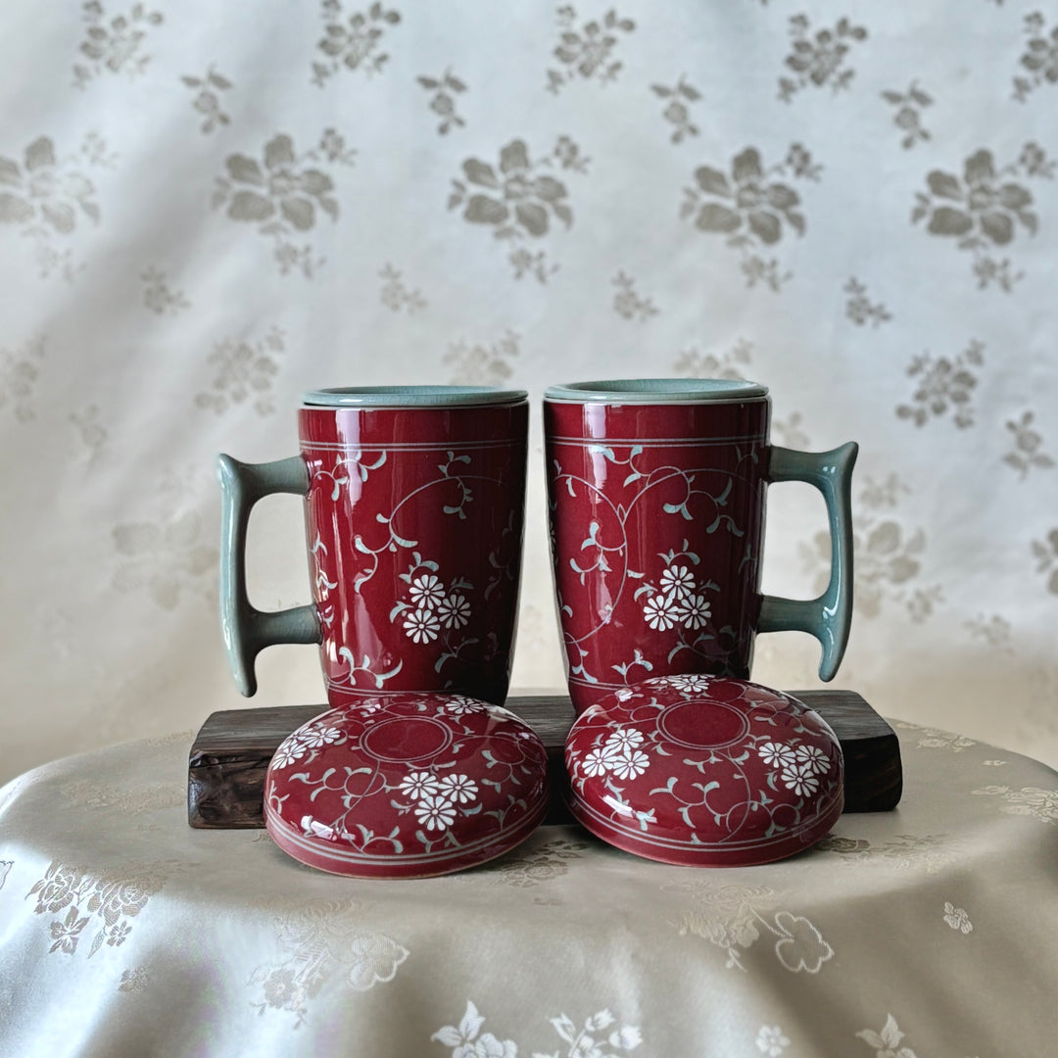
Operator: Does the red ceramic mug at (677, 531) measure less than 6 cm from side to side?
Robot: No
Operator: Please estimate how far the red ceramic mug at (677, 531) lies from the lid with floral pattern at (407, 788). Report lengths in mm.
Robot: Close to 154 mm.
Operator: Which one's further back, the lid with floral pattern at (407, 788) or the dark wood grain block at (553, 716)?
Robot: I'd go with the dark wood grain block.
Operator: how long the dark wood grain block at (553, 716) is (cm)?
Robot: It's about 27.3 cm long.
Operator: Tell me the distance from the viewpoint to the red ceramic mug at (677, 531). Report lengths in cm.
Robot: Close to 73.6 cm.
